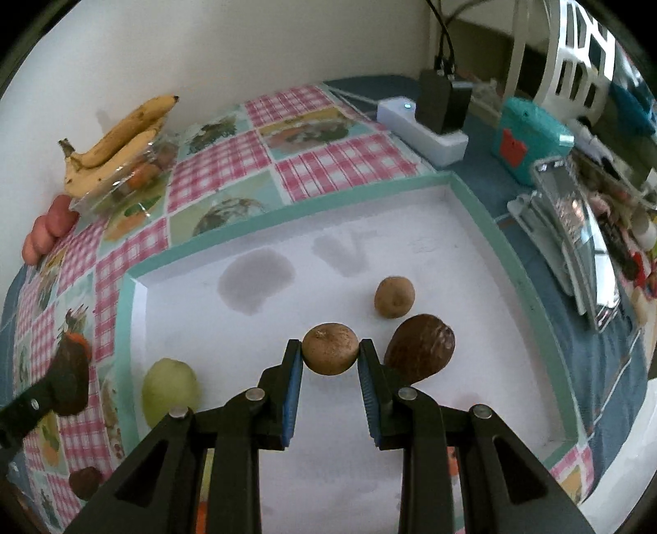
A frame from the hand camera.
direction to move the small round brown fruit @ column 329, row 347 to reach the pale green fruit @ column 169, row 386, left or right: left
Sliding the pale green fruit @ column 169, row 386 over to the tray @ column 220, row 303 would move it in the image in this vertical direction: up.
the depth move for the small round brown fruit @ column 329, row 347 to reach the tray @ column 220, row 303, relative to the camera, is farther
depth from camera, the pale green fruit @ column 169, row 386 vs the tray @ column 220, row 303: closer
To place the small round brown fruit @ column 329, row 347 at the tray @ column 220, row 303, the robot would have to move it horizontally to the left in the image.
